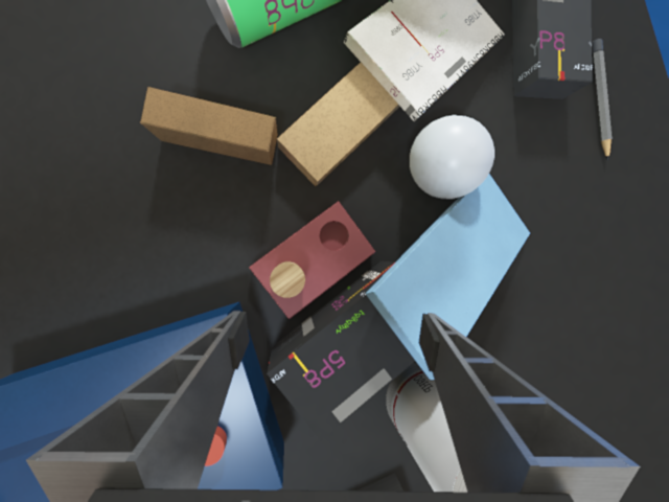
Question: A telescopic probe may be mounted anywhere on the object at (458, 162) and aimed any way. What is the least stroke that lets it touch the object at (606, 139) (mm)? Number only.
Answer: 130

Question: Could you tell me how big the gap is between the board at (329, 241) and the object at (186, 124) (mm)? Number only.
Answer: 52

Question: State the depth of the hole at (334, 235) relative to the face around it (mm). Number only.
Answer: 7

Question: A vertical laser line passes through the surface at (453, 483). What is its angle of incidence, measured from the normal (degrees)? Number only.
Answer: 89

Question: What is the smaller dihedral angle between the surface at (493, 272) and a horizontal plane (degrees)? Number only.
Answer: 26

